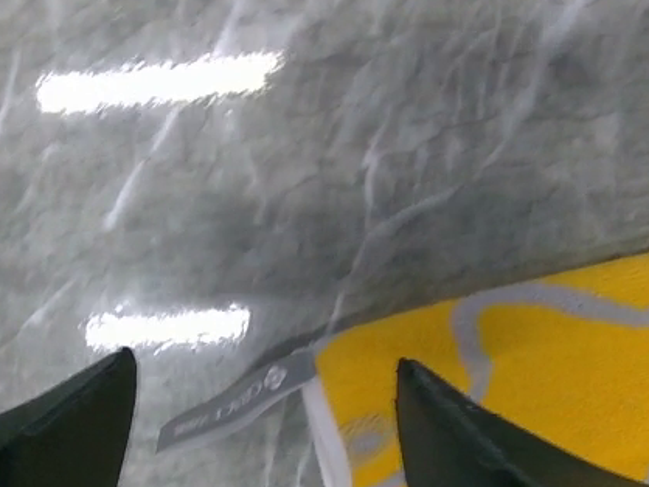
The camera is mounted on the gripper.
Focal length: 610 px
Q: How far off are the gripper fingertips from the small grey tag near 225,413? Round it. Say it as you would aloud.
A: seven centimetres
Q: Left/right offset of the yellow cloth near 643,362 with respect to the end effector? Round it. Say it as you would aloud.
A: twelve centimetres to the right
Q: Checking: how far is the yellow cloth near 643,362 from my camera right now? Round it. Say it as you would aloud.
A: nineteen centimetres
